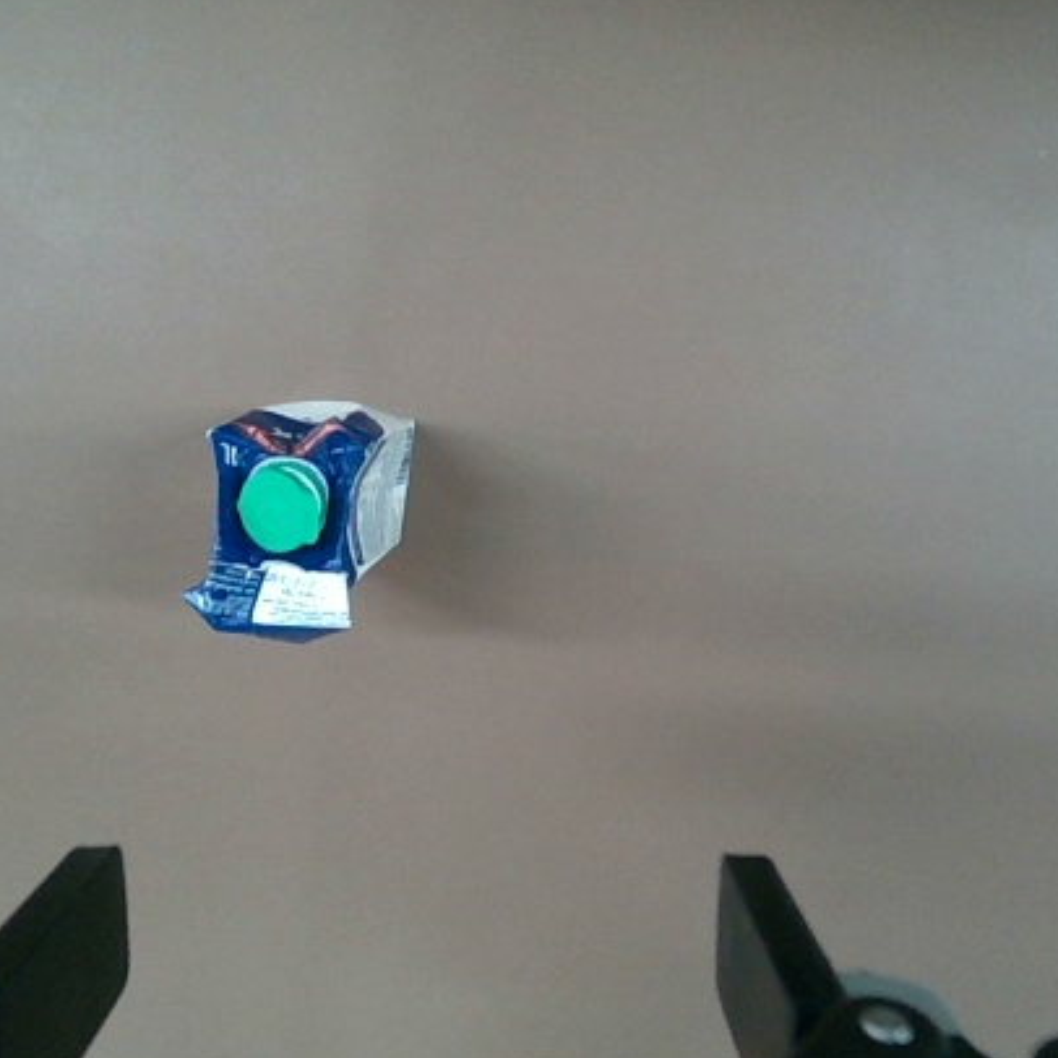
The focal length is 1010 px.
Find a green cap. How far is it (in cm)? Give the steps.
Pixel: (287, 493)
Edges: (282, 457), (282, 553)
Span in the image = 553 - 457 = 96 px
Actual span ~ 3.4 cm
Distance from the camera = focal length * actual span / span in the image = 1010 * 3.4 / 96 = 35.8 cm
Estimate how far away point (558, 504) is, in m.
0.567
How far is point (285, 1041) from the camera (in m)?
0.623
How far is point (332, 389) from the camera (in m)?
0.556
